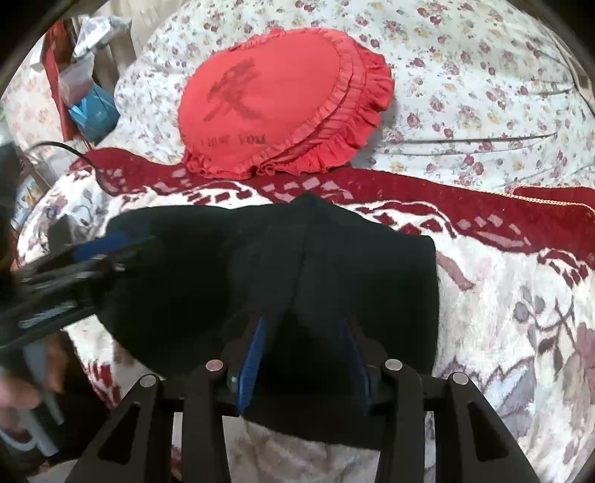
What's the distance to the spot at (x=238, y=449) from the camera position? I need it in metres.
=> The estimated depth of the spot at (x=238, y=449) from the camera is 0.131 m.
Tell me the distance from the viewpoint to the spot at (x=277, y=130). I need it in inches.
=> From the lens, the spot at (x=277, y=130) is about 11.8 in away.
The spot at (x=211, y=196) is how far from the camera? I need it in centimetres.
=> From the lens, the spot at (x=211, y=196) is about 30.8 cm away.
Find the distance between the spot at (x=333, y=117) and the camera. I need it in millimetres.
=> Along the camera's viewing axis, the spot at (x=333, y=117) is 285 mm out.
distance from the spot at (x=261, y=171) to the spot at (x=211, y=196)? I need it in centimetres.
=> Between the spot at (x=261, y=171) and the spot at (x=211, y=196), the distance is 8.9 cm.
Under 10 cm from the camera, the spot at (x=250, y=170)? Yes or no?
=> no
